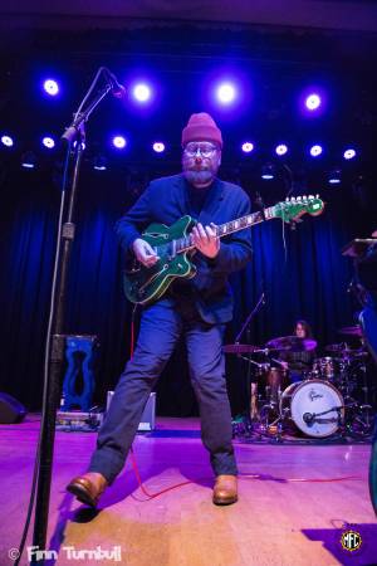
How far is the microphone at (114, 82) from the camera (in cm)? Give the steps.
Edge pixels: (104, 69), (124, 95)
Physical size across the view ≈ 17.6 cm
Size in pixels = √((124 - 104)² + (95 - 69)²) = 33 px
Focal length ≈ 360 px
Distance from the camera = focal length × physical size / size in pixels = 360 × 17.6 / 33 = 192.0 cm
